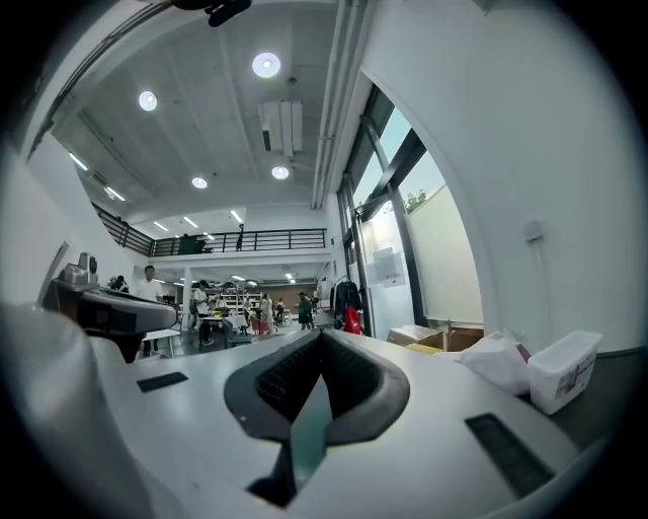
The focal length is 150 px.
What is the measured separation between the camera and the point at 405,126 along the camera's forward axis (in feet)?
4.930

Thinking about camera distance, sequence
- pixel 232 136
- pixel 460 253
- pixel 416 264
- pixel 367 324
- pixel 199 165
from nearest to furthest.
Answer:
pixel 460 253, pixel 416 264, pixel 367 324, pixel 232 136, pixel 199 165

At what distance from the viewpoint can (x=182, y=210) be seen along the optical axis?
4.849 m

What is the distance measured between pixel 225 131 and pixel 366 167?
412.4 cm

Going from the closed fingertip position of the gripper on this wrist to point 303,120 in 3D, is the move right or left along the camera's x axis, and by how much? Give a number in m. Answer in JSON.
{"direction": "left", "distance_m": 0.515}

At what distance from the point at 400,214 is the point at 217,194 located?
20.934 feet

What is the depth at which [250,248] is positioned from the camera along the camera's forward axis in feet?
16.538

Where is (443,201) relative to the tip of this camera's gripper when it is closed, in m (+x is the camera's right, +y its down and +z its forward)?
(1.143, -0.550, 1.065)

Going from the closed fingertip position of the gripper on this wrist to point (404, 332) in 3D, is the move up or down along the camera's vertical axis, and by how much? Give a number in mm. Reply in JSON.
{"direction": "down", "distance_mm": 650}

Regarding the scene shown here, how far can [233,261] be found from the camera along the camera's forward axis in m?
4.660

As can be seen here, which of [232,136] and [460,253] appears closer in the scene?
[460,253]

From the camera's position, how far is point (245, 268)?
4.988 metres

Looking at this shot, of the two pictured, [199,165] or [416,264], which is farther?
[199,165]

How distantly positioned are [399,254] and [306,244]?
3.839 meters

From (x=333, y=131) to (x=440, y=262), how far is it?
11.782 feet

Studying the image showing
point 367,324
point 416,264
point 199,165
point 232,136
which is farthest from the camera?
point 199,165

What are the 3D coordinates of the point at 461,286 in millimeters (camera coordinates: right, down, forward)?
(1183, 275, 1031)

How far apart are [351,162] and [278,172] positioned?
88.09 inches

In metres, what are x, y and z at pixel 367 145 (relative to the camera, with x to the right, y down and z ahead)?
(0.895, -2.197, 2.648)

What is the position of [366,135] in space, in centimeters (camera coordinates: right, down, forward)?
(89.3, -245.2, 262.9)

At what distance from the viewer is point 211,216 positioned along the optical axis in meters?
5.598

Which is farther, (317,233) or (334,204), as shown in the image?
(317,233)

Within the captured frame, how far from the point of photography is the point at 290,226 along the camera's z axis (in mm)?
5452

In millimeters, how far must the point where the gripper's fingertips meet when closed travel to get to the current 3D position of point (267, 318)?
5409

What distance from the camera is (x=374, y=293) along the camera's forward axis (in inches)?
105.11

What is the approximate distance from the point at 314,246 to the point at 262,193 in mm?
2885

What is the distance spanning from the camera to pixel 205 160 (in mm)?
3971
